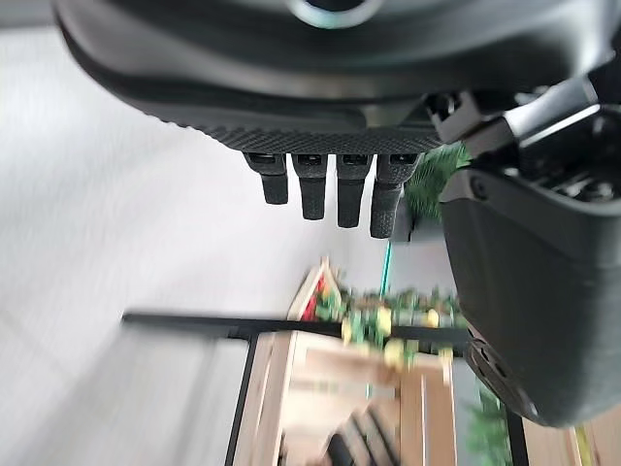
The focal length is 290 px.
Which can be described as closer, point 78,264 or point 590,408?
point 590,408

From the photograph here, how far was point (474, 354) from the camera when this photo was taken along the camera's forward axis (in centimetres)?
9.5

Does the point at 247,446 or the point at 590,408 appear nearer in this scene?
the point at 590,408

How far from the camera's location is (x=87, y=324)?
1.700 ft

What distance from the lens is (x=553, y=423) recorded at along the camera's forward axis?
75mm

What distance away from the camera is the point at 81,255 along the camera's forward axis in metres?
0.518

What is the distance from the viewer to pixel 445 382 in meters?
0.495

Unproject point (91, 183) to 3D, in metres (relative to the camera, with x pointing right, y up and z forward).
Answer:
(-0.434, 0.111, 0.546)

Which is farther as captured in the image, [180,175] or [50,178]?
[180,175]

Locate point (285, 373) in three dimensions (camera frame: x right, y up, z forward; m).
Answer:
(-0.054, -0.177, 0.401)

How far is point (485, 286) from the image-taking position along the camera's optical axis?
0.074 m

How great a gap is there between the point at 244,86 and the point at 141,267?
692 mm

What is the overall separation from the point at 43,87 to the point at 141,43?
65.7 cm

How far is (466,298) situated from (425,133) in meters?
0.046

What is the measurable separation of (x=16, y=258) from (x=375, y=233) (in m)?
0.552

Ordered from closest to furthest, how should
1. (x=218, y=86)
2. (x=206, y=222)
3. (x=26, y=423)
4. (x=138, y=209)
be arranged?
(x=218, y=86)
(x=26, y=423)
(x=138, y=209)
(x=206, y=222)

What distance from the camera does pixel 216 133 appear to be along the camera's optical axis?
0.245 feet

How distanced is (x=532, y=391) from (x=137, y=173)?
0.747 m

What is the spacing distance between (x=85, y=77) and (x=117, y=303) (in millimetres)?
429

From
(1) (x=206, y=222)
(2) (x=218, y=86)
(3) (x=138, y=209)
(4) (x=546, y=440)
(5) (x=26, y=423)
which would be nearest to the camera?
(2) (x=218, y=86)

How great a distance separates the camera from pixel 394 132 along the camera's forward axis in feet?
0.237

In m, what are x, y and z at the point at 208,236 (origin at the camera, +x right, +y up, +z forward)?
(-0.328, 0.019, 0.822)

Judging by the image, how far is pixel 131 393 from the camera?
57.9cm
